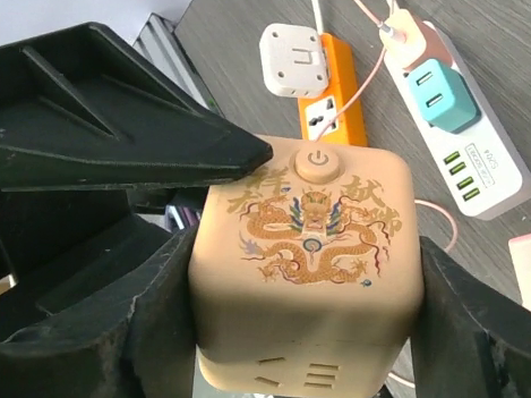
Q: If x were measured rightward from the left edge, which of the blue plug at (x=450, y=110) and the image centre would have the higher x, the centre or the object?
A: The object
Q: Which vertical rule-of-thirds line is the blue plug nearer to: right or left?
A: Right
